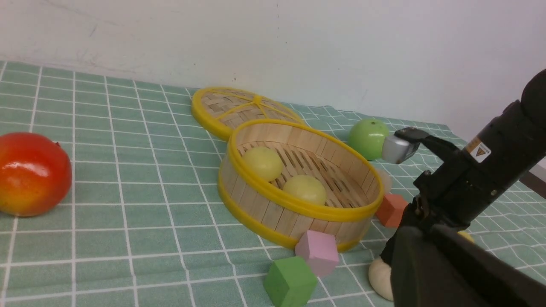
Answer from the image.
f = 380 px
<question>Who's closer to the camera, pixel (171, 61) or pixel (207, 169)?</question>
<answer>Pixel (207, 169).</answer>
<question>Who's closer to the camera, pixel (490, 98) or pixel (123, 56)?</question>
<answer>Pixel (123, 56).</answer>
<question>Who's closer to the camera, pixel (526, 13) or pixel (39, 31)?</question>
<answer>Pixel (39, 31).</answer>
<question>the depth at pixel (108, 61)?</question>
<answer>68.2 cm.</answer>
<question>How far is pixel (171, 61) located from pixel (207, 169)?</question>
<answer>29.0 cm.</answer>
